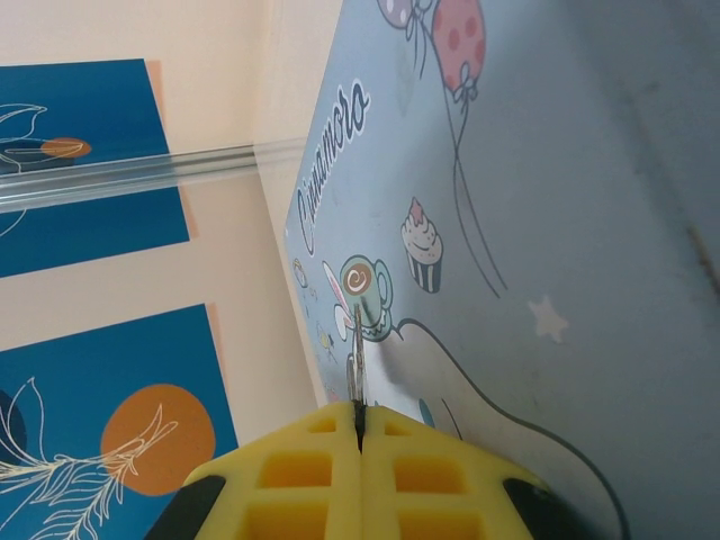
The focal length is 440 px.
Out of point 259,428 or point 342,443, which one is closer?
point 342,443

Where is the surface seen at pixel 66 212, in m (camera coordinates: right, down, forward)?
(-0.462, -0.092, 0.695)

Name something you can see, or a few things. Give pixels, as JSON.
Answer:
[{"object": "box lid", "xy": [529, 203]}, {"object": "key", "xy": [356, 360]}]

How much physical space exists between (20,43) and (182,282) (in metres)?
0.387

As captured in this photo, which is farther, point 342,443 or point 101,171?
point 101,171

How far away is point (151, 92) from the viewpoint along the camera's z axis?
21.60 inches

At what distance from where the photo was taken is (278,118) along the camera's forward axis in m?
0.496

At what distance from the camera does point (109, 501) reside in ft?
2.098

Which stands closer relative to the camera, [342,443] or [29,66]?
[342,443]

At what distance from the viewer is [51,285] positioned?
67.1 cm

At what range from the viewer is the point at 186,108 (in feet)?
1.971

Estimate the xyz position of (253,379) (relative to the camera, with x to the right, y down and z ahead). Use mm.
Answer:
(-171, 180, 724)

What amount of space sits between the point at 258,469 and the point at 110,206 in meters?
0.767

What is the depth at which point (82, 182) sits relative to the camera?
0.691 metres

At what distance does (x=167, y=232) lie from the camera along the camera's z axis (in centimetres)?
73.2

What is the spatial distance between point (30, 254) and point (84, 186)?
131mm

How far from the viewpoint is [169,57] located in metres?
0.492
